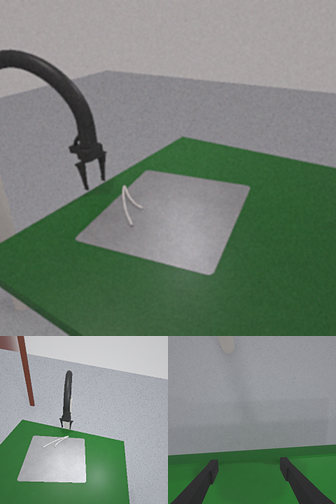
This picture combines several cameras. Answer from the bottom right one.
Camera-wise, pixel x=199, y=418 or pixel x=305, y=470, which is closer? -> In this photo, of pixel x=199, y=418 and pixel x=305, y=470, the one closer to the camera is pixel x=305, y=470.
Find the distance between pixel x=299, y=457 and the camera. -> Pixel x=299, y=457 has a depth from the camera of 121 mm.
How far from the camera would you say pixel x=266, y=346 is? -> Along the camera's viewing axis, pixel x=266, y=346 is 755 mm out.
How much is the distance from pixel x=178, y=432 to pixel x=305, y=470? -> From pixel x=178, y=432 to pixel x=305, y=470 it is 944 mm.
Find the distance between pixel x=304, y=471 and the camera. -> Looking through the camera, pixel x=304, y=471 is about 123 mm away.
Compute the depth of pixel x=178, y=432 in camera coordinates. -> The distance between the lens and pixel x=178, y=432 is 812 mm.
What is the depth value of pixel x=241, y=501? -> Measured from the camera, pixel x=241, y=501 is 125 mm away.
